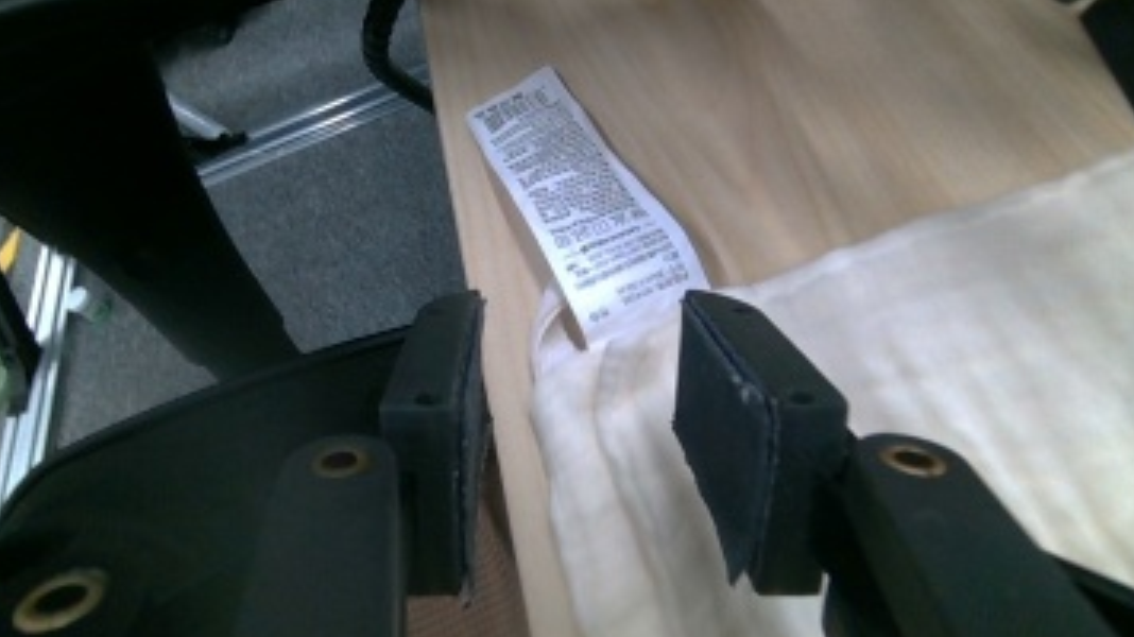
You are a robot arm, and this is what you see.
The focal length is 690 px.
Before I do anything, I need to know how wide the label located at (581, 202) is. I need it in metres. ~0.029 m.
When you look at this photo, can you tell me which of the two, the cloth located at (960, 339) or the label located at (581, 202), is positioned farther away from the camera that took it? The label.
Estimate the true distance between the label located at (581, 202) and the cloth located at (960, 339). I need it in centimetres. ~8.6 cm.
